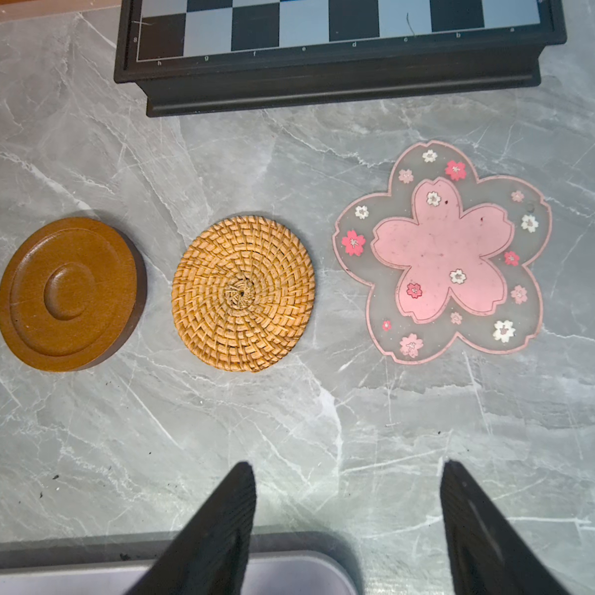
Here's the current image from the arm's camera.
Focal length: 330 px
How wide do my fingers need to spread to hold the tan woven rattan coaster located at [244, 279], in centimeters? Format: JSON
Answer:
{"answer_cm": 10.6}
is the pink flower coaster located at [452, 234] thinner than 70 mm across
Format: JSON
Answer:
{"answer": false}
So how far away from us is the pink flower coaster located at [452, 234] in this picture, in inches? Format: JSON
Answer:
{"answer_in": 9.5}
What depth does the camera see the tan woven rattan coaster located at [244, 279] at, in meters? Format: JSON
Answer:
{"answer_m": 0.244}
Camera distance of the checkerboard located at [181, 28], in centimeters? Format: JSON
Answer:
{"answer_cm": 24.7}
